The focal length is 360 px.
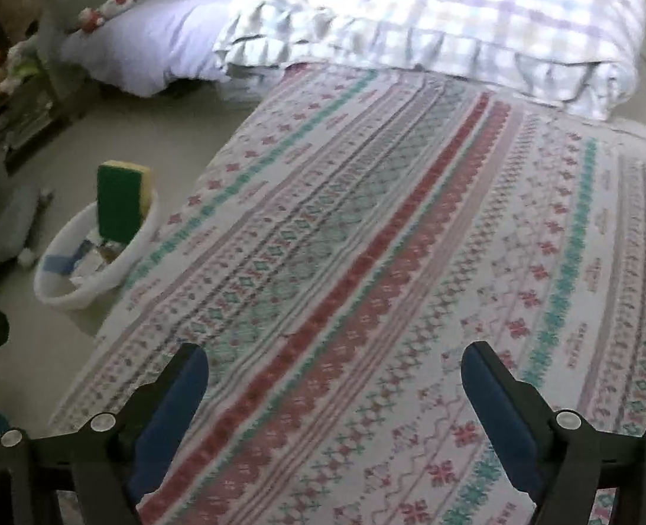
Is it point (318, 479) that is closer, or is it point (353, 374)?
point (318, 479)

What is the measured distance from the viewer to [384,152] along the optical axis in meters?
0.36

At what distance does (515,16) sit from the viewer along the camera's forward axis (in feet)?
1.01

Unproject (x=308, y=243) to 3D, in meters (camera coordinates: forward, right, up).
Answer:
(0.295, -0.012, 0.015)

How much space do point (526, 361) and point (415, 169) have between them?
207 mm

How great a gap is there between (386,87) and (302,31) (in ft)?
0.56

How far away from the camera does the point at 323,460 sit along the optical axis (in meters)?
0.19

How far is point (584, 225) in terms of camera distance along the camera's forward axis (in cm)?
26.9

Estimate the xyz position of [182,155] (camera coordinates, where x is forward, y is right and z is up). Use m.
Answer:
(0.964, -0.407, 0.303)

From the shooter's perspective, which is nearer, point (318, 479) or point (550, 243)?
point (318, 479)

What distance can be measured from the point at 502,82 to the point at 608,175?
6.59 inches

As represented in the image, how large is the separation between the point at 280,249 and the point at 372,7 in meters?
0.37

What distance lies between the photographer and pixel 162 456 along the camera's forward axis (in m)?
0.07

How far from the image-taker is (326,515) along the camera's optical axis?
173mm

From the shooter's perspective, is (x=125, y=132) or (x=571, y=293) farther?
(x=125, y=132)

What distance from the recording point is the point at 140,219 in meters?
0.35

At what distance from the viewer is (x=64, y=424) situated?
0.21 m

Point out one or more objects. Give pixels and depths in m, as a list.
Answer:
- patterned cloth (392,277): 0.267 m
